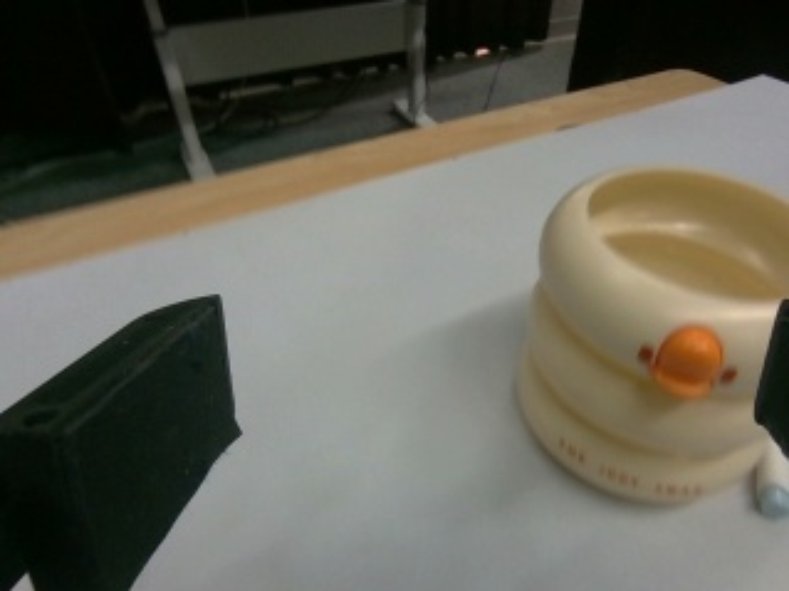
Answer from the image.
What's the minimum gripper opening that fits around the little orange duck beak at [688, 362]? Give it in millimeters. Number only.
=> 16
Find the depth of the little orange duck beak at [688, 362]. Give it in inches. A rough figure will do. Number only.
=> 6
